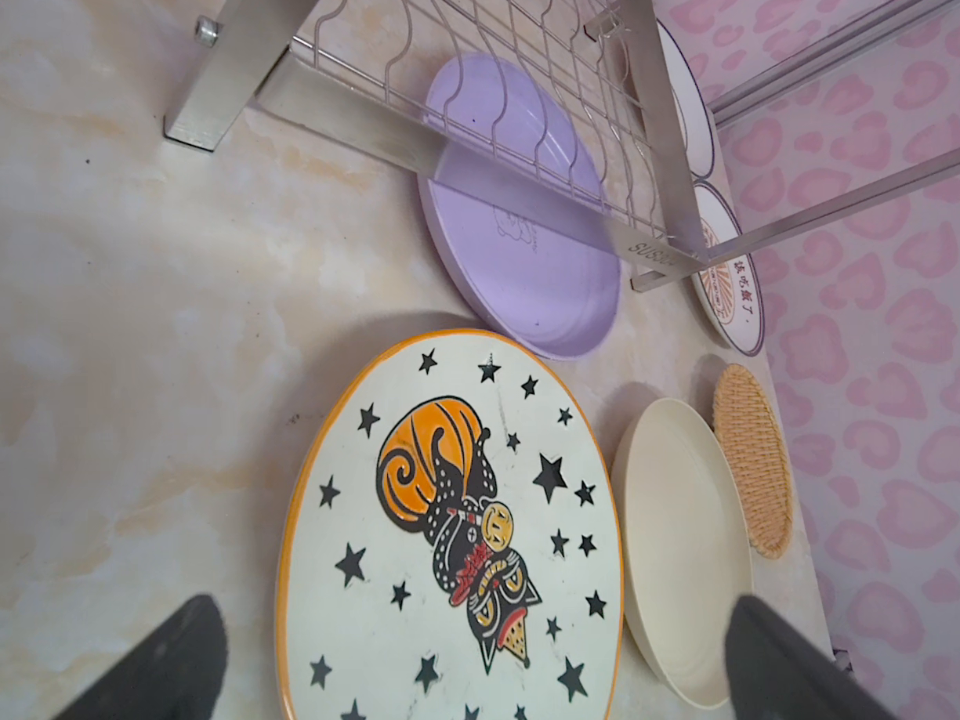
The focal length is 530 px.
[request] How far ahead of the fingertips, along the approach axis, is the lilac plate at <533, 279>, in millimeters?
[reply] 277 mm
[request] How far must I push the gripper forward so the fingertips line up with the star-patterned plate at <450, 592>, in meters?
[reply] 0.107 m
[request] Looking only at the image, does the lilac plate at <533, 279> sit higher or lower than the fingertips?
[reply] higher
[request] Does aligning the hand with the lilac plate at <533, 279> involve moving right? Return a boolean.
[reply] true
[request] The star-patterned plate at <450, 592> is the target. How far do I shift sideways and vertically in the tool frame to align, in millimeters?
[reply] left: 7 mm, down: 127 mm
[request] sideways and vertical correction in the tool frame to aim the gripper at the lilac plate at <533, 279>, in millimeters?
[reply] right: 48 mm, down: 48 mm
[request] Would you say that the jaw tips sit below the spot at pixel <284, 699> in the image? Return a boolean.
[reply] false
